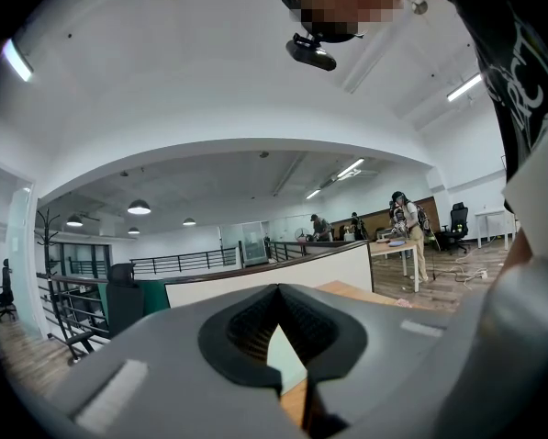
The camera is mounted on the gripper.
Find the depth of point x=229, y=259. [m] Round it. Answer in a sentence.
Point x=229, y=259 has a depth from the camera of 5.57 metres.
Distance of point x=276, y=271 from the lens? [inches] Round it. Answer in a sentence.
Point x=276, y=271 appears at a camera distance of 40 inches.
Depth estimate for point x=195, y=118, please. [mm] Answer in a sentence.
The camera is separated from point x=195, y=118 by 1092 millimetres.
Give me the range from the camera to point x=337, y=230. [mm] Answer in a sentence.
Relative to the camera, point x=337, y=230 sits at a depth of 4930 millimetres.
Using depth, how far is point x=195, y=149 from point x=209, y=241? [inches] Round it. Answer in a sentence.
The vector from point x=195, y=149 to point x=209, y=241 has a length of 191 inches.
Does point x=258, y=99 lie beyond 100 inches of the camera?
no
